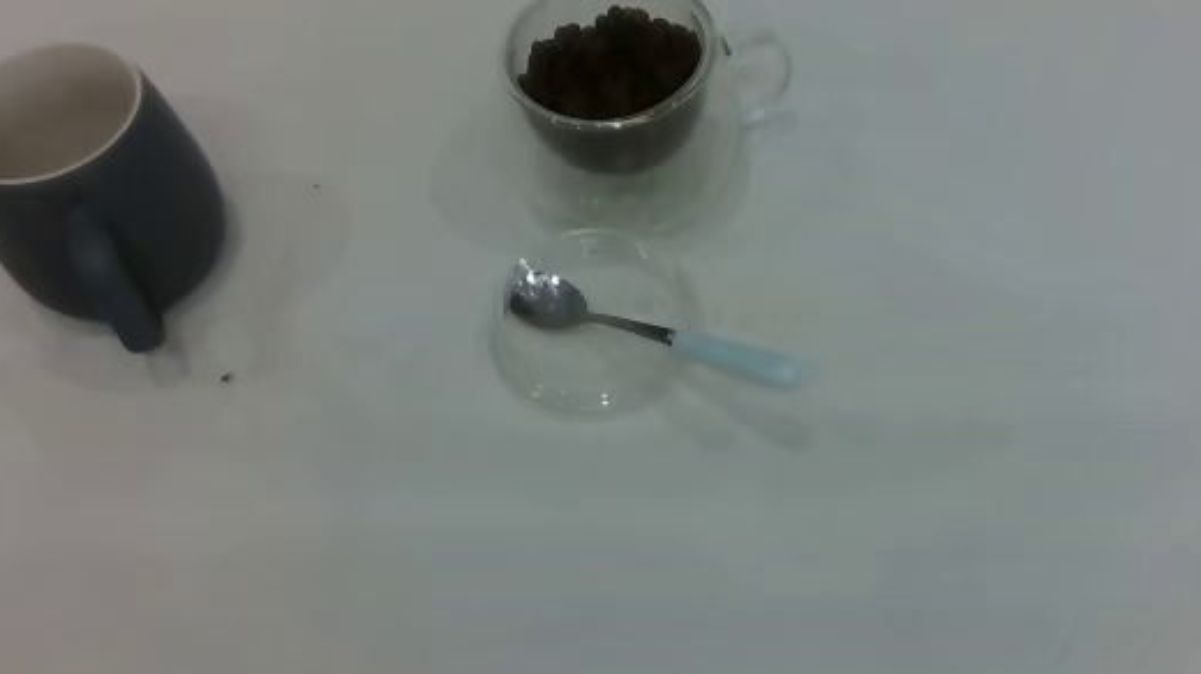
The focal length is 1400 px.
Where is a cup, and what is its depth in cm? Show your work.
Location: (105, 192)
Edge pixels: (106, 51), (106, 321)
Apparent span = 321 - 51 = 270 px
Real span: about 11.3 cm
Distance = focal length * real span / apparent span = 1400 * 11.3 / 270 = 58.6 cm
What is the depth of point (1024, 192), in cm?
60.5
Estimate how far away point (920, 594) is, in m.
0.509
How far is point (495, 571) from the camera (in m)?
0.525
